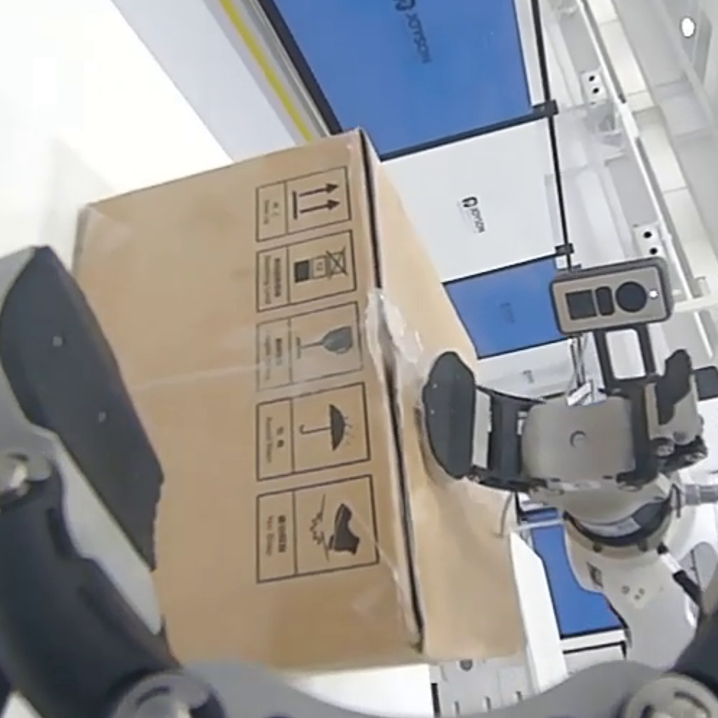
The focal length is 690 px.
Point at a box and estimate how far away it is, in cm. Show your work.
Pixel: (271, 306)
Edges: (236, 165), (365, 667)
Span in pixels = √((365 − 236)² + (667 − 165)²) = 518 px
Real span ≈ 23.1 cm
Distance from the camera = focal length × real span ÷ span in pixels = 690 × 23.1 ÷ 518 = 30.8 cm
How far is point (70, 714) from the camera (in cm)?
6.2
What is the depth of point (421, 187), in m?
3.860
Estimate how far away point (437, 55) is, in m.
3.058
